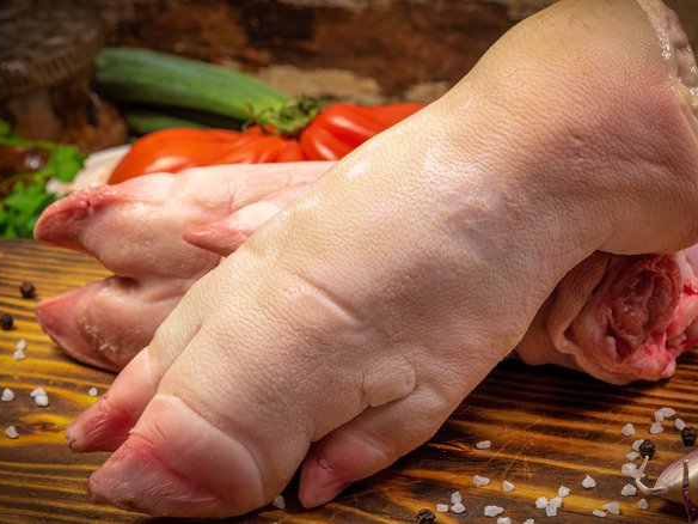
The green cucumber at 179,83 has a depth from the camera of 59.0 cm.
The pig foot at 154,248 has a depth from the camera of 32.2 cm.
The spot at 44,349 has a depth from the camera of 35.0 cm.
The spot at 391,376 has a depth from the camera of 28.5 cm.
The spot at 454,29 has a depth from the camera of 59.2 cm.
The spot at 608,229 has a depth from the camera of 29.1 cm.
